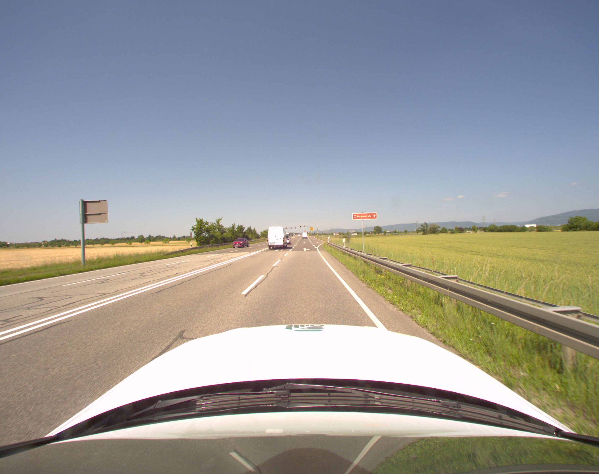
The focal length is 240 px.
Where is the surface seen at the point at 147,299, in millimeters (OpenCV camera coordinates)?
(-3820, 1544, 5966)

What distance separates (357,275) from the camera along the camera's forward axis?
917 cm

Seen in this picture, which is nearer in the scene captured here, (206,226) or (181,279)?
(181,279)

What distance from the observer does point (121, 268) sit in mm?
14427

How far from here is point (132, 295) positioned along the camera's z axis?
21.1ft

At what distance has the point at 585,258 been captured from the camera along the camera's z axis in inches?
669

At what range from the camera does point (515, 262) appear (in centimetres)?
1520

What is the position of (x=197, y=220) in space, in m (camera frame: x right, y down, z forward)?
(-18.17, -2.92, 42.32)

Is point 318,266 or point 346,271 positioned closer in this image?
point 346,271

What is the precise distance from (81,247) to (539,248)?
43.8 metres

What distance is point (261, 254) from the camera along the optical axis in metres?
20.4

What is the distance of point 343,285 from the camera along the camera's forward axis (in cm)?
720

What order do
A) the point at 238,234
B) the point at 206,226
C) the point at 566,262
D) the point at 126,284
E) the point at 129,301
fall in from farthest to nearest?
1. the point at 238,234
2. the point at 206,226
3. the point at 566,262
4. the point at 126,284
5. the point at 129,301

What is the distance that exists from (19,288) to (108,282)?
333cm

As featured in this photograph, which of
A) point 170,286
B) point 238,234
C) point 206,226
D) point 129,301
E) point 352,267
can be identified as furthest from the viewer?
point 238,234

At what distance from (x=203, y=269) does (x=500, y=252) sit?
92.1ft

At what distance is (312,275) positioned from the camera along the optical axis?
9.19 metres

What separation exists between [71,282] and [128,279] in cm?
250

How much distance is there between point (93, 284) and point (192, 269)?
3.84 metres

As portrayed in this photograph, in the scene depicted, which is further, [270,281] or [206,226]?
[206,226]

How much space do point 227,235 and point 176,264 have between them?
144 feet

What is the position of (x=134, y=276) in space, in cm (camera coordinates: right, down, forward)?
(-706, 167, 1018)

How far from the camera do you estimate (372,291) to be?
250 inches
